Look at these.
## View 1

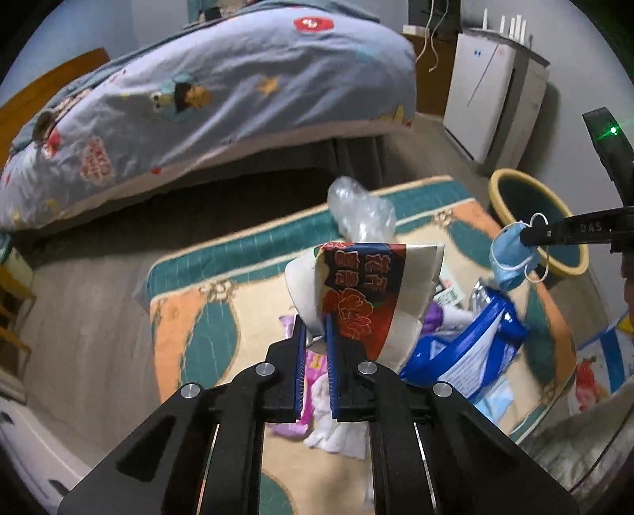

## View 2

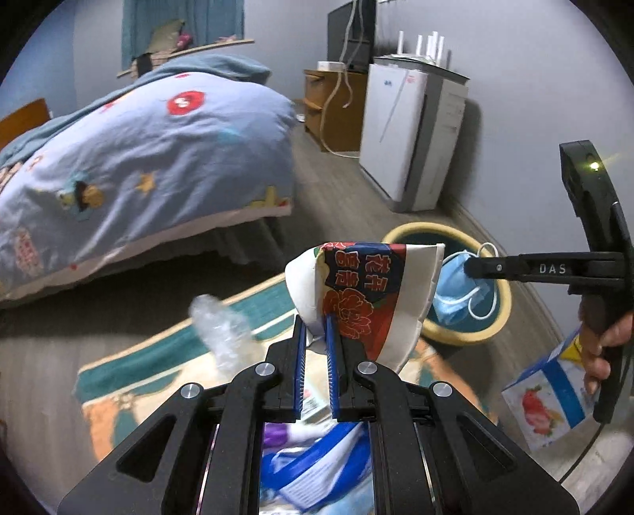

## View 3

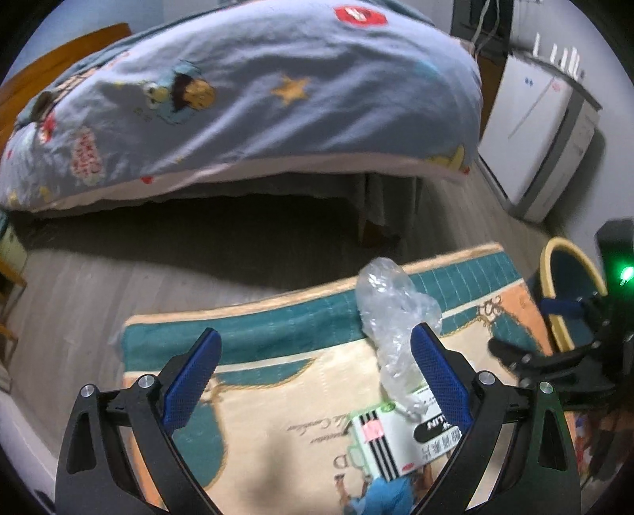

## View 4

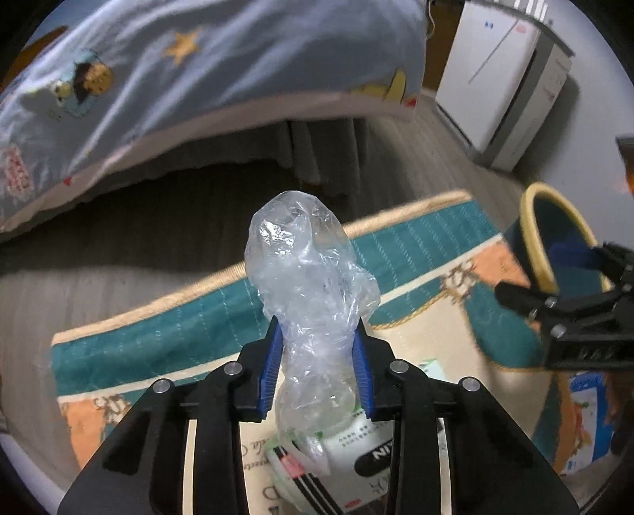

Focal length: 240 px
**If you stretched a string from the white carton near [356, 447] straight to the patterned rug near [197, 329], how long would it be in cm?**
13.5 cm

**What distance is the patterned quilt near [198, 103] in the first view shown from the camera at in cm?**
37.8 cm

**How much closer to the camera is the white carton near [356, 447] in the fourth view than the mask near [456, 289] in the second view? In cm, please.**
8.5 cm

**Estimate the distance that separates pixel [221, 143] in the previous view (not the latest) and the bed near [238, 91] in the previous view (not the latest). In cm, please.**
8.7 cm

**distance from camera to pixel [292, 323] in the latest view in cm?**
10.8 cm

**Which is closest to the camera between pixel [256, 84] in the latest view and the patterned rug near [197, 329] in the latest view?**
the patterned rug near [197, 329] in the latest view

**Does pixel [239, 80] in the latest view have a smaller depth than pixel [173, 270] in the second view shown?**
yes

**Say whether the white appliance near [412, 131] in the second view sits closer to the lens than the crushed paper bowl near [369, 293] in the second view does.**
no

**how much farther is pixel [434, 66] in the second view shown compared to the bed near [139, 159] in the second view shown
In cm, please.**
19.0 cm

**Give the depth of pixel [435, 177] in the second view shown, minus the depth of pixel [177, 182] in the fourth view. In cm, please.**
31.8 cm

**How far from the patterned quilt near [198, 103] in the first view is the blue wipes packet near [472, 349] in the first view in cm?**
58.6 cm

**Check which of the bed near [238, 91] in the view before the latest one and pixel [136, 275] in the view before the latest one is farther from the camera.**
pixel [136, 275] in the view before the latest one

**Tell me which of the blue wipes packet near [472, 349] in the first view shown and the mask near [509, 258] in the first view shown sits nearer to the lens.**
the blue wipes packet

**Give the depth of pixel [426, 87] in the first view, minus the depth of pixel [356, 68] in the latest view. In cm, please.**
83.5 cm

